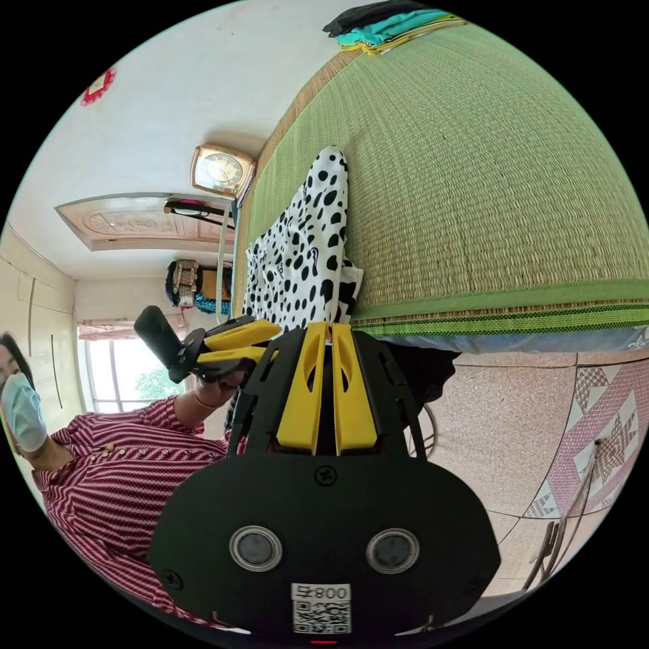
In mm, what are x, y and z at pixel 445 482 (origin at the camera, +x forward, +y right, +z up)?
(39, 38, -46)

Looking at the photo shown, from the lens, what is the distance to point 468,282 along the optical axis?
94 mm

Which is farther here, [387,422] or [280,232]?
[280,232]

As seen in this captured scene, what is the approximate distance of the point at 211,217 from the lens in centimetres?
88.9

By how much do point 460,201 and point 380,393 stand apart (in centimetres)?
13.7

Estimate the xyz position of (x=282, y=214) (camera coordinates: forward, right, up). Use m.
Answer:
(0.328, -0.080, 0.233)

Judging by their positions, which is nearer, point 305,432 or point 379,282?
point 305,432

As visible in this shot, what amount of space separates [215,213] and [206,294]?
1.039 metres

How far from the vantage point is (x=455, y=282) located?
10.1 centimetres

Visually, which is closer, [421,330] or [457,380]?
[421,330]

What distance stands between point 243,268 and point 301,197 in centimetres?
46.9

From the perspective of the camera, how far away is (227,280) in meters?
1.736

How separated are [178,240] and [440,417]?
208.1cm

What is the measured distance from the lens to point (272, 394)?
74 millimetres

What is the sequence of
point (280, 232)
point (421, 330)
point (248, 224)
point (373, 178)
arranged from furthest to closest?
point (248, 224) > point (280, 232) > point (373, 178) > point (421, 330)

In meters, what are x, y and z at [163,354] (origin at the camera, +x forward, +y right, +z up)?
(0.191, -0.203, -0.029)

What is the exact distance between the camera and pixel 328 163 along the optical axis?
193mm

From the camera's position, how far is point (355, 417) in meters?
0.067

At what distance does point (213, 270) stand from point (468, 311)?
2246 mm

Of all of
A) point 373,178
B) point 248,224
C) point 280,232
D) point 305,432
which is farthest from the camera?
point 248,224

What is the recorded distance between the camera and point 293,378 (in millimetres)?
83

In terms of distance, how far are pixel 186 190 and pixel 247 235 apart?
60.1 cm

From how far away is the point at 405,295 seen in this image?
0.438 feet
